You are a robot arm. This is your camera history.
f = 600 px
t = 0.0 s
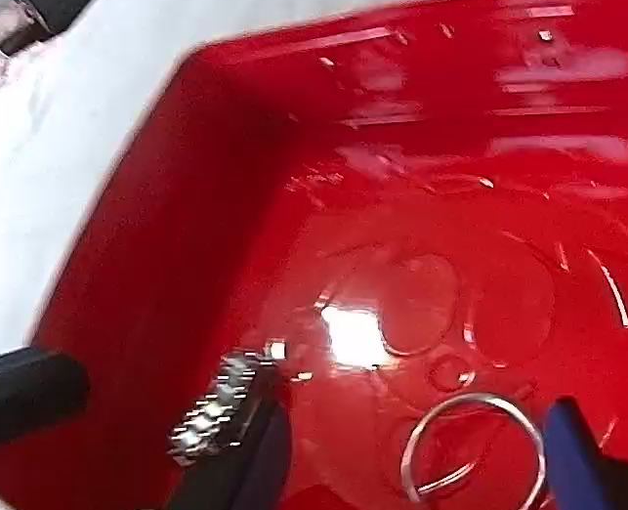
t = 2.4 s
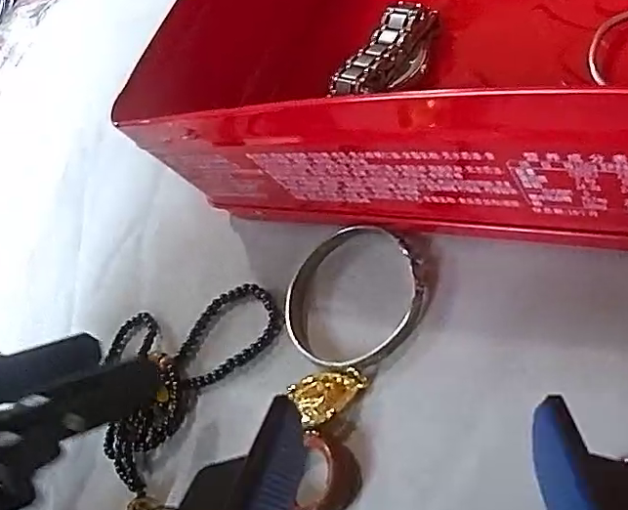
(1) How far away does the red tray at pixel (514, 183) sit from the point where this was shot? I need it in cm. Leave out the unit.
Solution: 13.6
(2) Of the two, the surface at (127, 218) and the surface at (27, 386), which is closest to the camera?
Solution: surface at (27, 386)
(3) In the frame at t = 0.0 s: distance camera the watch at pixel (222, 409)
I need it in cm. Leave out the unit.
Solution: 22.1
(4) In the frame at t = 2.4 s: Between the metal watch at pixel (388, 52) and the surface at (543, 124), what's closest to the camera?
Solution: surface at (543, 124)
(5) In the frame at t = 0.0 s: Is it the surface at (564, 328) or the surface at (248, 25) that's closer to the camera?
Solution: surface at (564, 328)
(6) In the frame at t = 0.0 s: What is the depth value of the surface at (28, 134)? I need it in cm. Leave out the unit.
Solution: 51.7
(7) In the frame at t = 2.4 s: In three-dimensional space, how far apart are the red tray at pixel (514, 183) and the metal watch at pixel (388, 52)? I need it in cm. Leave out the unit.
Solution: 9.6
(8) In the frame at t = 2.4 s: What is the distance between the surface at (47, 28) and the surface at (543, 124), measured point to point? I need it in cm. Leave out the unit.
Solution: 198.8
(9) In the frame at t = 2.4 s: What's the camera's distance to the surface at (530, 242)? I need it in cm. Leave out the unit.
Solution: 16.4
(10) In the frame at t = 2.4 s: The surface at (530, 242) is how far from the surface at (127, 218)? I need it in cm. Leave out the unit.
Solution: 20.1
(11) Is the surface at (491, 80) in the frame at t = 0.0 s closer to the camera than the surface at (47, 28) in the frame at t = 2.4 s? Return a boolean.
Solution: true
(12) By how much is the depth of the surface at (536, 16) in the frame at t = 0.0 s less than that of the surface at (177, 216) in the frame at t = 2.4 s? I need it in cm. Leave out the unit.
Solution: 6.0
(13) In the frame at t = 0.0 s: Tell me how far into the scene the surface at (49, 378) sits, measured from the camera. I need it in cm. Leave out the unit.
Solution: 15.1
